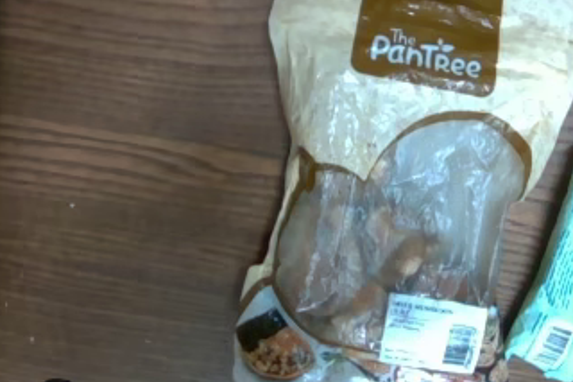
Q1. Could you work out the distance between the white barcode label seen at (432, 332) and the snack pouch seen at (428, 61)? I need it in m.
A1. 0.131 meters.

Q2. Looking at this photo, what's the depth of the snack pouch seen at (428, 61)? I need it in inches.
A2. 10.9 inches.

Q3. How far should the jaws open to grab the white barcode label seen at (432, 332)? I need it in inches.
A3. 1.9 inches.

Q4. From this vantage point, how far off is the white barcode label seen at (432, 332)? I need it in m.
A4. 0.286 meters.

